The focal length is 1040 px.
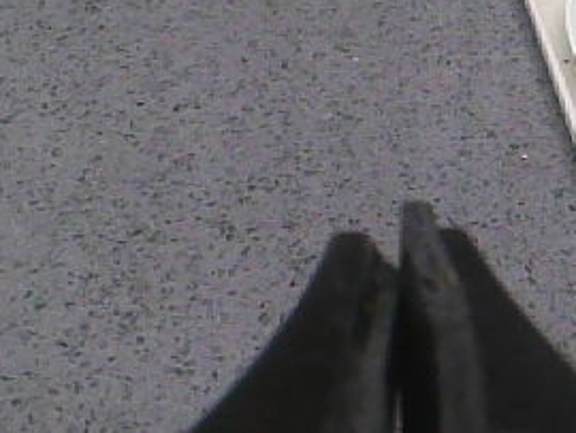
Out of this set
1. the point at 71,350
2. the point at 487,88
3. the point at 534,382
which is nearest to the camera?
the point at 534,382

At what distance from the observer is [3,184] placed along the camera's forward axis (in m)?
0.364

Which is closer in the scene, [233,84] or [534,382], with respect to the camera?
[534,382]

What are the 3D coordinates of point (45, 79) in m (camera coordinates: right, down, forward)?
(-0.090, -0.051, 0.398)

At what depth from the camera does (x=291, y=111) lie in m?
0.379

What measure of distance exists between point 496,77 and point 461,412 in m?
0.317

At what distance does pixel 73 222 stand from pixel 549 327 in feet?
0.505

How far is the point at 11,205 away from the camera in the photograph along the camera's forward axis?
0.357 meters

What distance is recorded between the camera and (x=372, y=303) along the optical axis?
0.339ft

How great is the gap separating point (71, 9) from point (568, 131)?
20.4 centimetres

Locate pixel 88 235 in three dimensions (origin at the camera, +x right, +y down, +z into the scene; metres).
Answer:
(-0.063, 0.005, 0.346)

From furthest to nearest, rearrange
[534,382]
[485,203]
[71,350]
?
[485,203]
[71,350]
[534,382]

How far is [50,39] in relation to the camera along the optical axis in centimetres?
41.4

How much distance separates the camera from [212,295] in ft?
1.074

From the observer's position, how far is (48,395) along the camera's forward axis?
309 mm

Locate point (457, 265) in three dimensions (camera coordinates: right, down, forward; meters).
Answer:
(0.017, 0.005, 0.108)

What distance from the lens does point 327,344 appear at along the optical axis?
0.095 metres

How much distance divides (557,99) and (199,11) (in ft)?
0.486

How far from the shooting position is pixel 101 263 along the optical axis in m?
0.338

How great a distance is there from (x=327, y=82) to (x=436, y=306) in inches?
11.63

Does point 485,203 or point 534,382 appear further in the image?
point 485,203

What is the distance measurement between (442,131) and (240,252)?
86 mm

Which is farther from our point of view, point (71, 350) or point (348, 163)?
point (348, 163)
